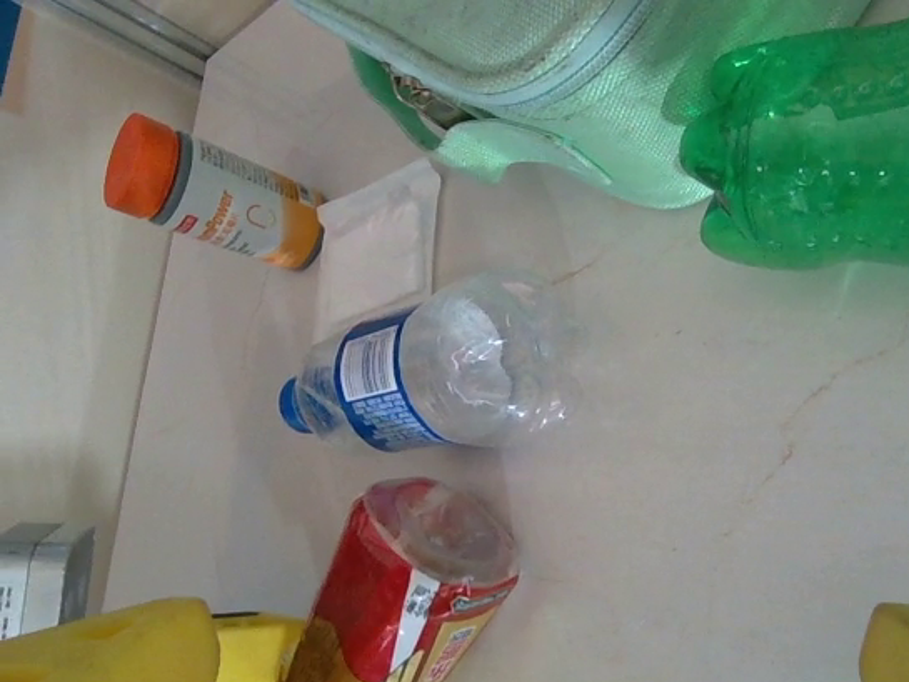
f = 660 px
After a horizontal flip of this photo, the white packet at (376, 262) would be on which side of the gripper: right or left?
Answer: Right.
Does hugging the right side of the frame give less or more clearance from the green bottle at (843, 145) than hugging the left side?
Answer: Less.
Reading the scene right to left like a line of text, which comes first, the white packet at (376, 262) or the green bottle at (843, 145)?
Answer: The green bottle.
